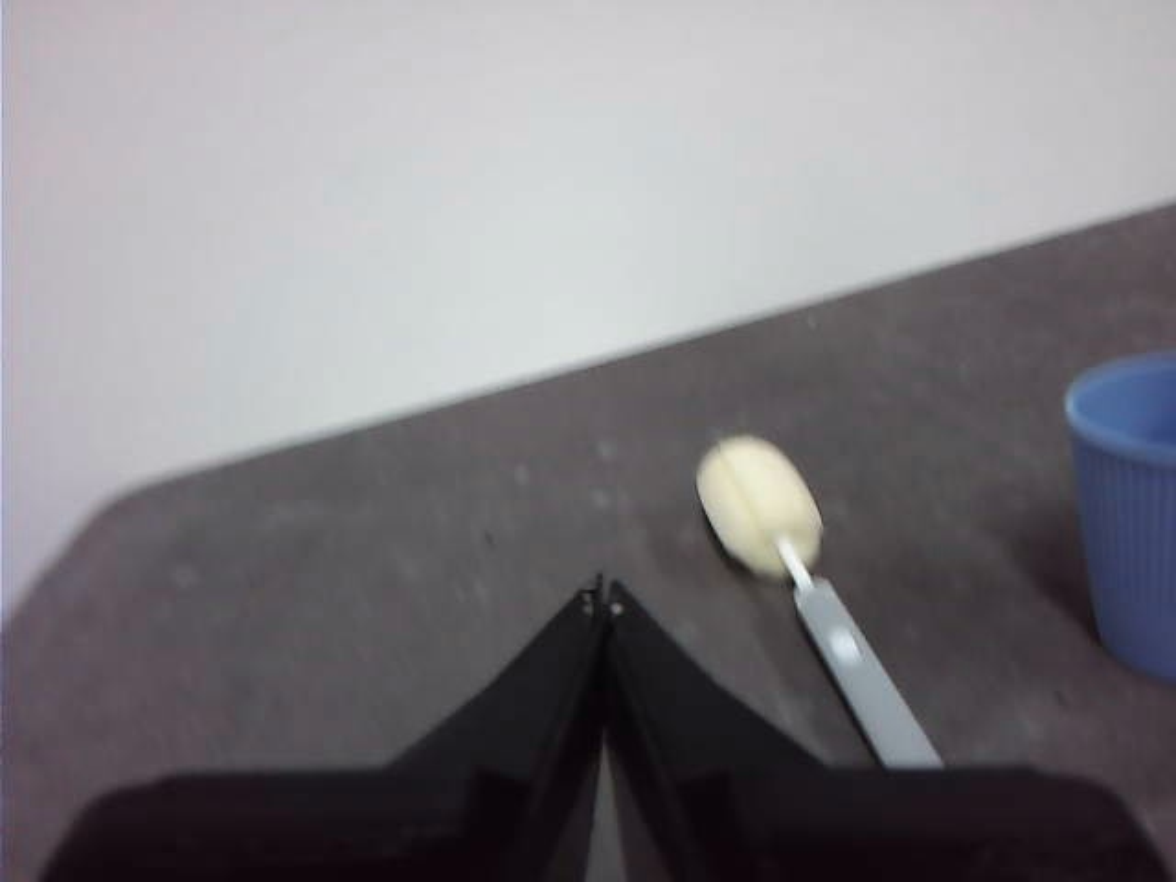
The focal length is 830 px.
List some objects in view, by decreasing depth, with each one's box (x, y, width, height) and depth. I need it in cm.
white brush with handle: [696, 435, 247, 333], 41.9 cm
blue plastic cup: [1066, 351, 110, 329], 33.2 cm

